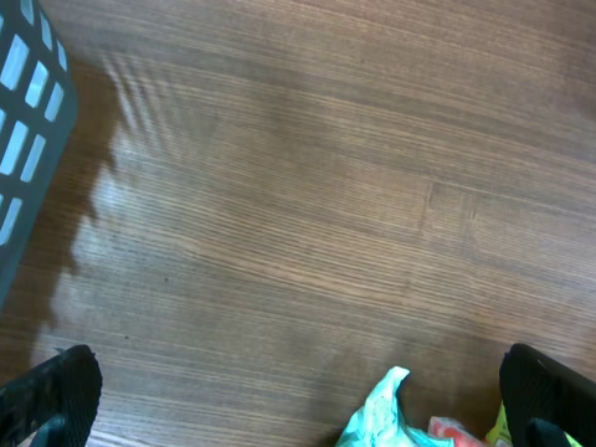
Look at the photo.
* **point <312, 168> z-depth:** 29.1 centimetres
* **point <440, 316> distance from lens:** 28.9 centimetres
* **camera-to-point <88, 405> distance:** 9.2 centimetres
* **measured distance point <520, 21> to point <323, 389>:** 32.4 centimetres
